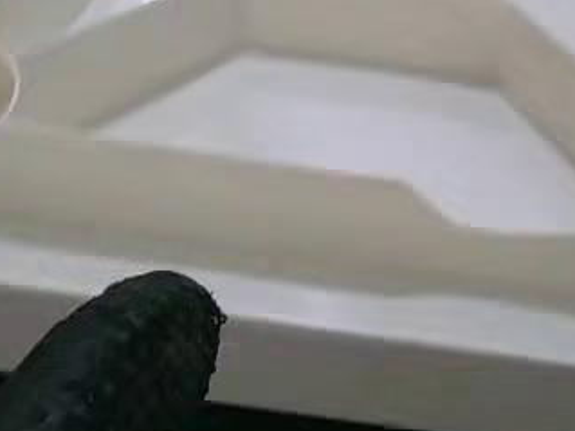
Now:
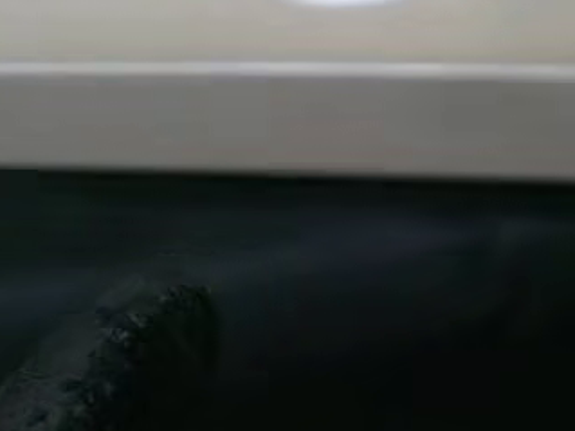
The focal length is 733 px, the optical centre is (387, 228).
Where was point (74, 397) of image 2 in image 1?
on the gripper
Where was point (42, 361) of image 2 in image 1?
on the gripper
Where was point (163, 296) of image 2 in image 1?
on the gripper
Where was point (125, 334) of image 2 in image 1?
on the gripper
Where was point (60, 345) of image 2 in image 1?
on the gripper
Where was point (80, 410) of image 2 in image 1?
on the gripper
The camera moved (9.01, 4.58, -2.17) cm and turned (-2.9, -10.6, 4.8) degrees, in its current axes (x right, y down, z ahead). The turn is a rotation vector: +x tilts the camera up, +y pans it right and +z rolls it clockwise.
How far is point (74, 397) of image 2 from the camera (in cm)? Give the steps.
In image 1: it moves with the camera, so can't triangulate
Estimated depth: about 6.6 cm
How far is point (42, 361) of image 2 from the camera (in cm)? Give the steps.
In image 1: it moves with the camera, so can't triangulate
Estimated depth: about 7.2 cm
